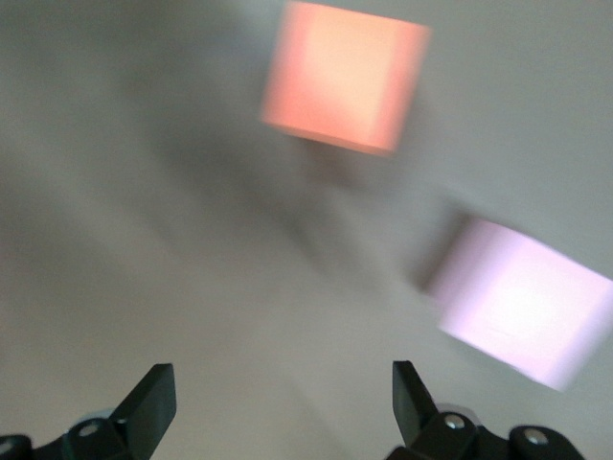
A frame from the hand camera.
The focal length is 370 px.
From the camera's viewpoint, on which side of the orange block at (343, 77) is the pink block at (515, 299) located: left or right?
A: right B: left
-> A
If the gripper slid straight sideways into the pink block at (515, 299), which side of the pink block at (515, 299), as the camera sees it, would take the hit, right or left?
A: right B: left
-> B
